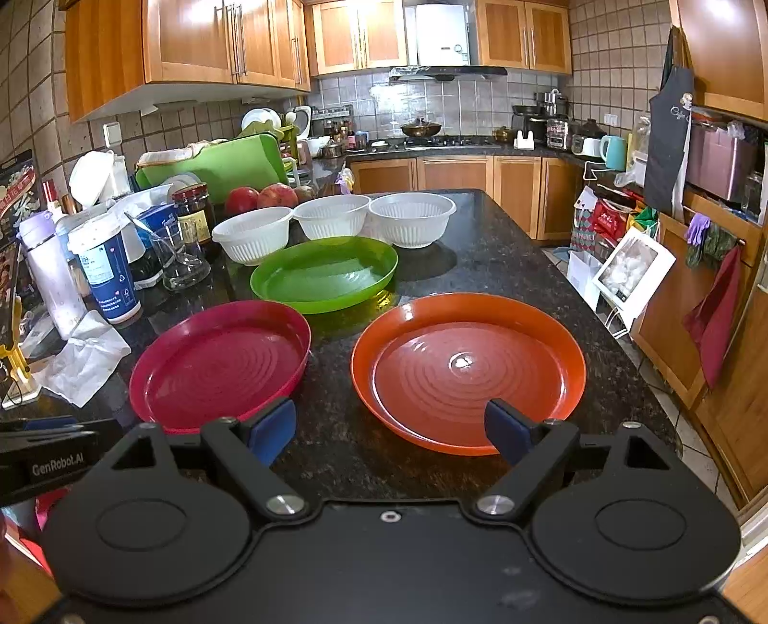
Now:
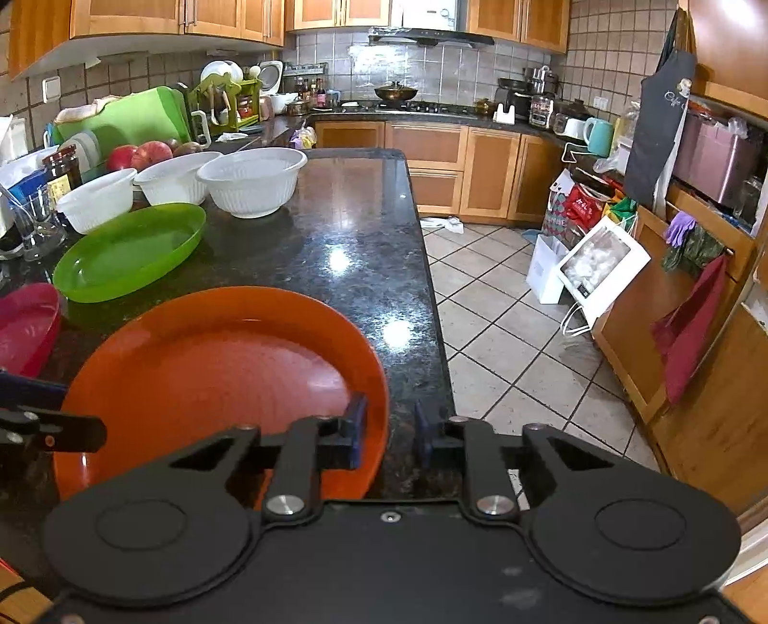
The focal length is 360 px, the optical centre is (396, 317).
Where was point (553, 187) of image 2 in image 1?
[577, 205]
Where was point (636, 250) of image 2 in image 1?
[662, 254]
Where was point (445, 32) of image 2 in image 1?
[461, 68]
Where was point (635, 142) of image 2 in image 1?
[650, 156]
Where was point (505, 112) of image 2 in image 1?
[525, 138]
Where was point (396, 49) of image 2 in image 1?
[415, 86]
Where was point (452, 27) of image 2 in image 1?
[466, 61]
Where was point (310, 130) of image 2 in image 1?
[348, 171]
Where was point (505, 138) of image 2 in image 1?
[528, 164]
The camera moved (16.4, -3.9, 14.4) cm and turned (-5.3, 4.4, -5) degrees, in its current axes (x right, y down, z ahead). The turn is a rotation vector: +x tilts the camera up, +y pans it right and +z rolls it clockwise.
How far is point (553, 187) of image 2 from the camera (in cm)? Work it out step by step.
Same point in image 1: (577, 205)
Lens distortion: too large to triangulate
Depth ≈ 243.3 cm
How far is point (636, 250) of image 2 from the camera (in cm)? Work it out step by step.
Same point in image 1: (662, 254)
Lens distortion: too large to triangulate
Depth ≈ 120.6 cm
